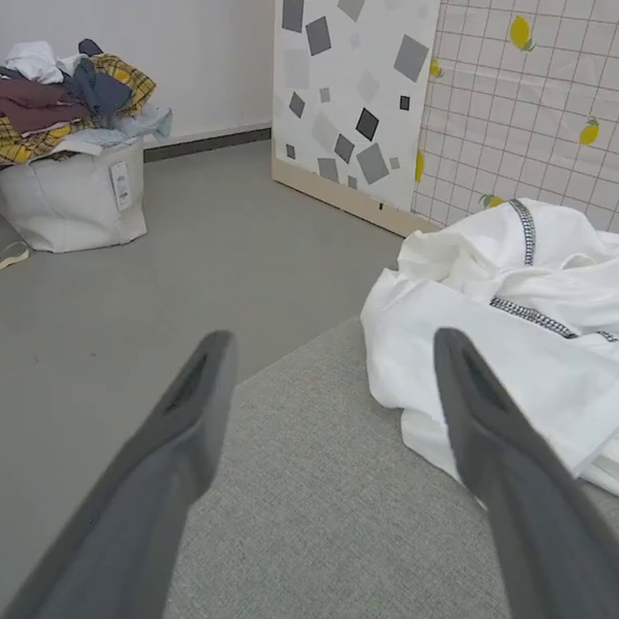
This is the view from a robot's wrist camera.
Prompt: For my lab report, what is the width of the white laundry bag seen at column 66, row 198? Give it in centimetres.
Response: Just about 21.9 cm.

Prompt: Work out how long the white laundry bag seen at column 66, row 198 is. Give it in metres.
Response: I'd guess 0.330 m.

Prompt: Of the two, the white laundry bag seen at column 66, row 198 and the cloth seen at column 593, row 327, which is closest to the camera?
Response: the cloth

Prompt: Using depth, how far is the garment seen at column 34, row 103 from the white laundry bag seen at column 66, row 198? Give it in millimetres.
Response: Straight line: 209 mm.

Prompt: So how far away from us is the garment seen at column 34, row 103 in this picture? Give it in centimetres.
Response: Estimated at 100.9 cm.

